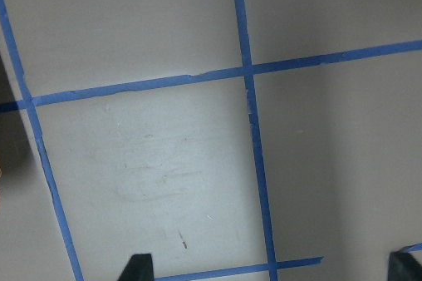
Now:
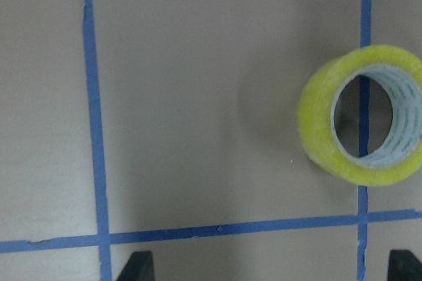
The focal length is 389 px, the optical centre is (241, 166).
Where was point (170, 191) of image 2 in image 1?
[301, 23]
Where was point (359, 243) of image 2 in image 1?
out of view
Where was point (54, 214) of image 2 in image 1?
[207, 50]
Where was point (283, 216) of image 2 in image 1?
[400, 40]
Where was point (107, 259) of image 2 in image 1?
[251, 88]
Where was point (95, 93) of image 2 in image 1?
out of view
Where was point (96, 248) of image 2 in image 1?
[243, 78]
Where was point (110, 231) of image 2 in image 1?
[253, 63]
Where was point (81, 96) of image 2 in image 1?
out of view
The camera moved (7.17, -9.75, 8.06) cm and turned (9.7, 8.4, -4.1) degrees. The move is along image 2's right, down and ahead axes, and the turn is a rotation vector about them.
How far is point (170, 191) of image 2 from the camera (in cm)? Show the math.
Same point in image 1: (301, 23)
Lens distortion: small
Corrected for the turn = (301, 23) rotated by (-9.7, -8.4, 4.1) degrees = (249, 98)
Parallax in y = 98 - 191 = -93 px
Pixels from centre = 98 - 166 = -68 px
Depth = (focal length * move down - pixels from centre * move ahead) / parallax = (389 * (-9.75) - (-68) * 8.06) / (-93) = (-3792.75 - (-548.08)) / (-93) = -3244.67 / (-93) = 34.9 cm
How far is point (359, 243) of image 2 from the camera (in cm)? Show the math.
Same point in image 1: out of view, so can't triangulate
Depth by eye: about 37.9 cm
